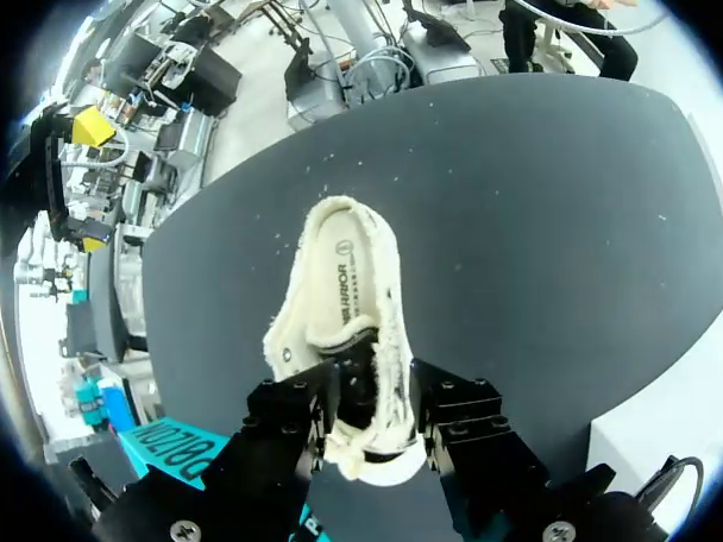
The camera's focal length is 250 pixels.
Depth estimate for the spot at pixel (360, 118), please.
Along the camera's viewing axis, the spot at pixel (360, 118) is 0.249 metres out.
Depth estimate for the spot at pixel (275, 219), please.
Along the camera's viewing axis, the spot at pixel (275, 219) is 0.279 metres out.
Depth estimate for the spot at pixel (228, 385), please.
Along the camera's viewing axis, the spot at pixel (228, 385) is 0.298 metres out.
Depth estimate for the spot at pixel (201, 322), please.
Along the camera's viewing axis, the spot at pixel (201, 322) is 0.325 metres out.
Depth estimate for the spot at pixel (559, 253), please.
Along the camera's viewing axis, the spot at pixel (559, 253) is 0.171 metres out.
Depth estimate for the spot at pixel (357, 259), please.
Along the camera's viewing axis, the spot at pixel (357, 259) is 0.204 metres out.
